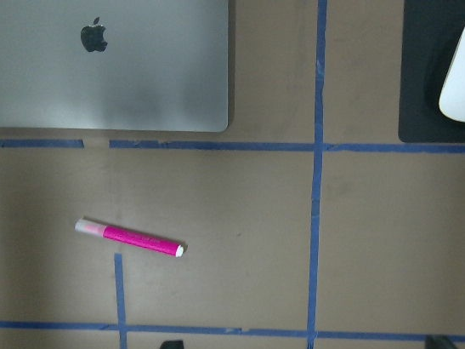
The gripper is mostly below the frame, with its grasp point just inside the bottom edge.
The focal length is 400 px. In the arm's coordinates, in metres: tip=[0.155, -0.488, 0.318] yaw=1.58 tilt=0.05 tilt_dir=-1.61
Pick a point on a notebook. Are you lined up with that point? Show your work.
Notebook: pixel (94, 64)
Spot straight below the gripper: (295, 222)
Offset right in the image ≈ -0.224 m
Offset up in the image ≈ 0.191 m
Image right, in the arm's axes = (cos(yaw), sin(yaw)) = (cos(1.58), sin(1.58)) = (-0.009, 1.000)
Image up, in the arm's axes = (-sin(yaw), cos(yaw)) = (-1.000, -0.009)
Move = offset right × image right + offset up × image up = -0.224 × (-0.009, 1.000) + 0.191 × (-1.000, -0.009) = (-0.189, -0.226) m
New position = tip + move = (0.155, -0.488) + (-0.189, -0.226) = (-0.034, -0.714) m
Length of the move = √((-0.189)² + (-0.226)²) = 0.295 m
Lined up (within 0.02 m)? 0.295 ≥ 0.02, so no
